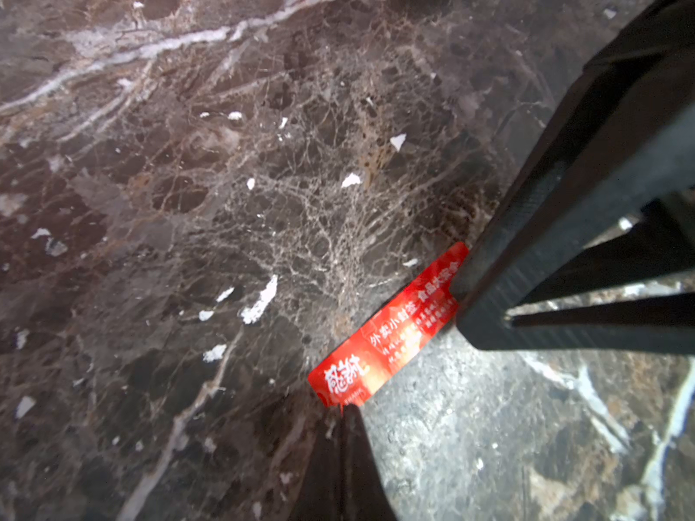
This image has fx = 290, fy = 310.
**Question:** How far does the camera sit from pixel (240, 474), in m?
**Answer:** 0.097 m

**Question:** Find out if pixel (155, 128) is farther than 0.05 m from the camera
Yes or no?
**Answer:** Yes

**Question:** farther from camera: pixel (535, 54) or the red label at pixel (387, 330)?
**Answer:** Pixel (535, 54)

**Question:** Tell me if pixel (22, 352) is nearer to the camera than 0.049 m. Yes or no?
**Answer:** No

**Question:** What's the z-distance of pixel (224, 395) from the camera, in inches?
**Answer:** 3.9 in

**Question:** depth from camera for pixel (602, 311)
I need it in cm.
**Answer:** 8.4 cm

